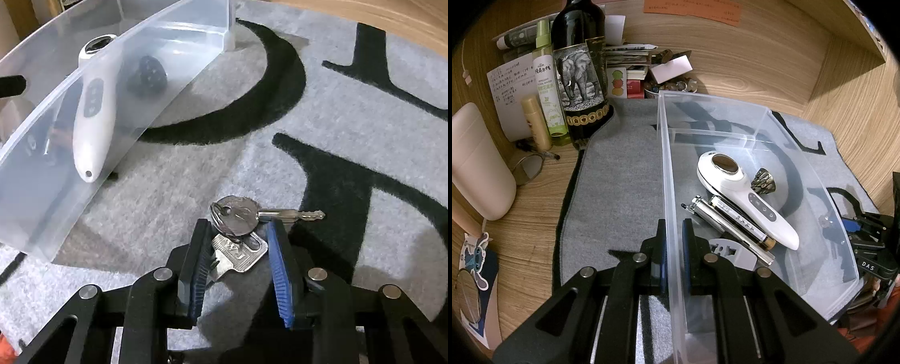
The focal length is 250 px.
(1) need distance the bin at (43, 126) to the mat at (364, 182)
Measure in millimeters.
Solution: about 178 mm
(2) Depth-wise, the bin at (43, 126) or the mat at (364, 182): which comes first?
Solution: the bin
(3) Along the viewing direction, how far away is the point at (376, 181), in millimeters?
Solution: about 137 mm
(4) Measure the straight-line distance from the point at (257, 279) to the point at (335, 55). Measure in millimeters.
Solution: about 225 mm
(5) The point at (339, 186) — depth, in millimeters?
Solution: about 137 mm
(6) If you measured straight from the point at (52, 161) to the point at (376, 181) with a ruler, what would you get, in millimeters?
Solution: about 187 mm
